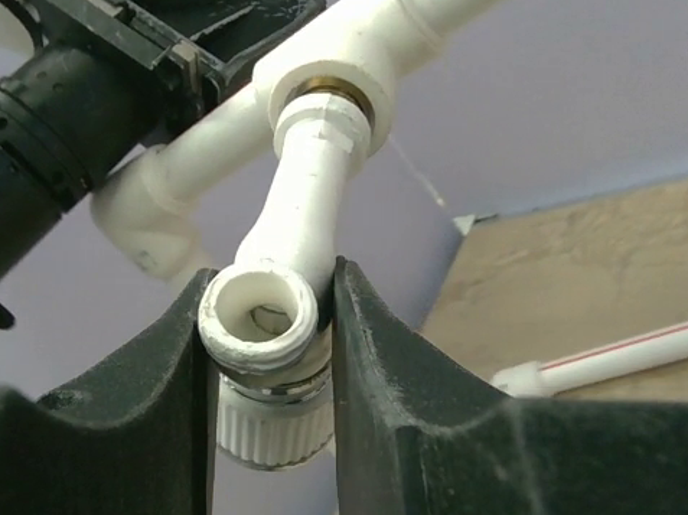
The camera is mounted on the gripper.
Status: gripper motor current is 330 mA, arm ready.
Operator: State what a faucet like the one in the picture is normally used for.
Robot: A faucet is normally used to turn a flow of water on and off.
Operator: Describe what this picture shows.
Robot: Two dark gripper fingers are positioned around a white plastic faucet attached to white pipes, with a pale wall and a brownish surface behind.
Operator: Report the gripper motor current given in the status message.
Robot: 330 mA
Operator: Lateral offset, tool tip to the white faucet at (x=305, y=182), in millimetres?
Robot: 7 millimetres to the right
Operator: Tool tip moves 10 millimetres along its heading. Still short of the white faucet at (x=305, y=182) afterwards?
Robot: yep
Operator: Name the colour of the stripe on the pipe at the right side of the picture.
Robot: The stripe on that pipe is red.
